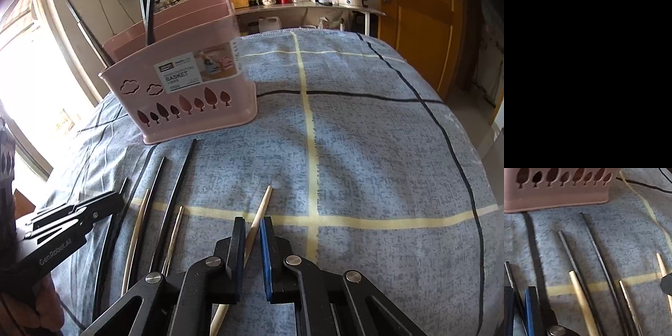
what is distance of the black chopstick at column 510, row 271 to the camera
Answer in cm.
=> 12.8 centimeters
Which sits in front relative to the camera, point column 554, row 282 or point column 565, row 213?
=> Point column 554, row 282
How far is point column 585, row 246 from where the picture was taken, in cm?
=> 17.4 centimeters
